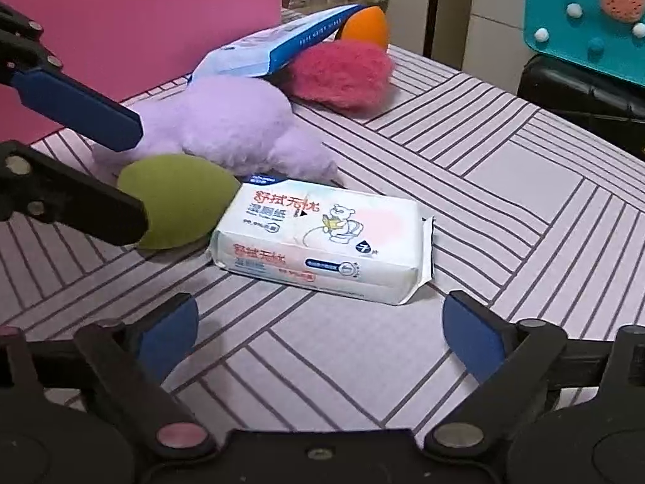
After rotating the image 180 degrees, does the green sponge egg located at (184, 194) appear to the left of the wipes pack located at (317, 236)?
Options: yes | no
no
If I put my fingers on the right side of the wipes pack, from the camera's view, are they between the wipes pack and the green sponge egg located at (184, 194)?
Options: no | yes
no
